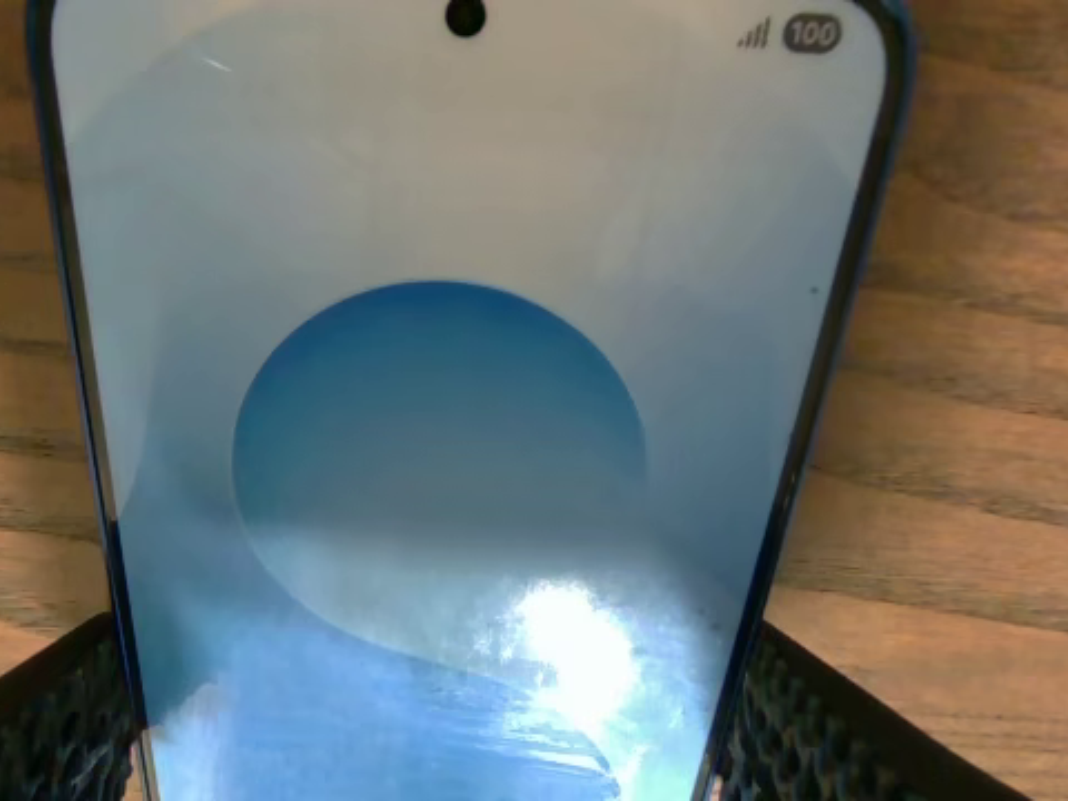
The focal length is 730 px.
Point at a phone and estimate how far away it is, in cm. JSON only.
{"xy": [463, 230], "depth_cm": 6.5}
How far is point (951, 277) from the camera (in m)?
0.075
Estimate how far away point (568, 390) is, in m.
0.071
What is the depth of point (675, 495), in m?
0.075
